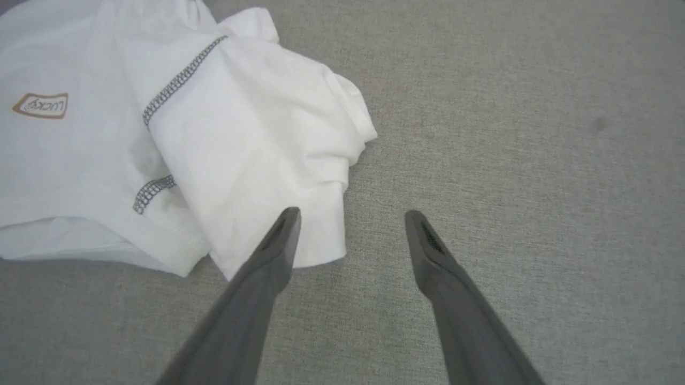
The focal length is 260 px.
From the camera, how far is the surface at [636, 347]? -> around 0.150 m
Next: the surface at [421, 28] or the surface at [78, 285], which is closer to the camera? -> the surface at [78, 285]
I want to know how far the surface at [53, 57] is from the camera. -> around 0.204 m
